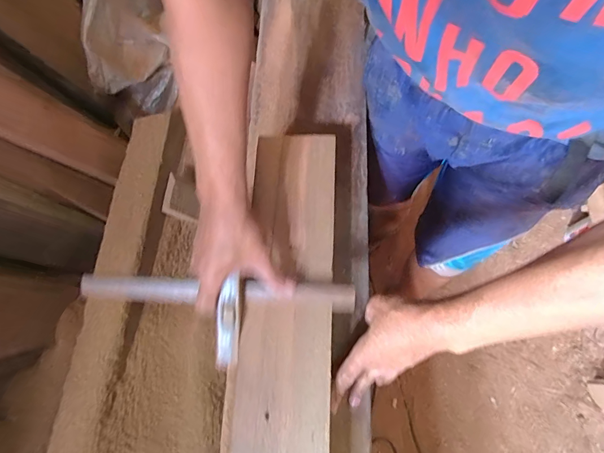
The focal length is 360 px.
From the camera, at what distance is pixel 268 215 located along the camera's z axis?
0.497 m

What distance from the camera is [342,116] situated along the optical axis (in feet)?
2.052

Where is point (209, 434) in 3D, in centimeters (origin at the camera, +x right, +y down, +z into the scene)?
(-15.9, 35.9, 62.2)

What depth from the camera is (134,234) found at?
743 millimetres

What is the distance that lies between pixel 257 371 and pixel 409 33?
392mm

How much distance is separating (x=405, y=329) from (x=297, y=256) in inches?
6.28

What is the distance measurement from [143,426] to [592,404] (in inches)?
49.87

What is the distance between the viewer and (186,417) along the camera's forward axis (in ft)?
2.093

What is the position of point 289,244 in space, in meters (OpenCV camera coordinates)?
(-0.017, 0.024, 0.481)

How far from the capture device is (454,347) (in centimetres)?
38.2

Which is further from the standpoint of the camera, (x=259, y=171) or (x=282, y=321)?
(x=259, y=171)

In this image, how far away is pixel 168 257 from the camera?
2.519 feet

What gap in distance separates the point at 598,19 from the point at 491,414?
1.206 meters

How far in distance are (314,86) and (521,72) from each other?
40.2 centimetres

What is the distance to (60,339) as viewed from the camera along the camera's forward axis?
30.60 inches

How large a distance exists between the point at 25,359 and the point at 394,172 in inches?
33.66

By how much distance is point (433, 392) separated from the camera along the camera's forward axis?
3.686 feet

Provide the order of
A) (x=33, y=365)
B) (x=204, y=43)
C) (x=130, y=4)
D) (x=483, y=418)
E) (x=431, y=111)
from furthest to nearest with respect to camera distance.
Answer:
1. (x=483, y=418)
2. (x=130, y=4)
3. (x=33, y=365)
4. (x=431, y=111)
5. (x=204, y=43)

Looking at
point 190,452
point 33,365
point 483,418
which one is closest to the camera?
point 190,452

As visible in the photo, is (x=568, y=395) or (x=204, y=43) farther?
(x=568, y=395)

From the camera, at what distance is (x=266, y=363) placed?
434mm

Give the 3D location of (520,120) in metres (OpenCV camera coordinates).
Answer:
(0.232, -0.113, 0.383)

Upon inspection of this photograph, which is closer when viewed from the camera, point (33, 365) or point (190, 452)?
point (190, 452)
